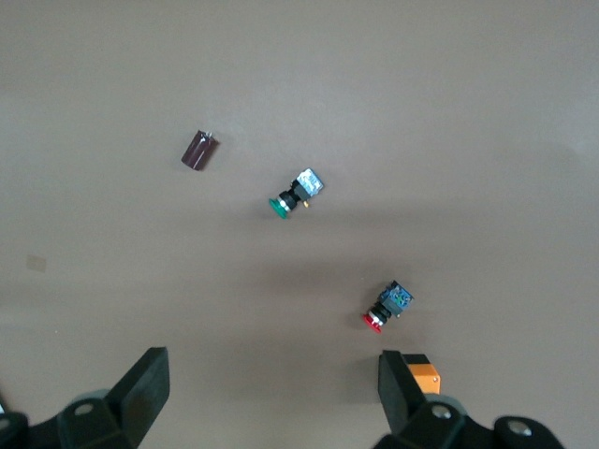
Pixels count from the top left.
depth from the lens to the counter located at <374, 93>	511 millimetres
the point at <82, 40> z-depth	502 millimetres
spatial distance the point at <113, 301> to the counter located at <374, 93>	510 millimetres
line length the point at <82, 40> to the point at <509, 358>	802 millimetres
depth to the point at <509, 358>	580 millimetres
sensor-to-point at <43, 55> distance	506 millimetres
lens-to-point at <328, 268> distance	557 millimetres
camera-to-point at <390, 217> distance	542 millimetres
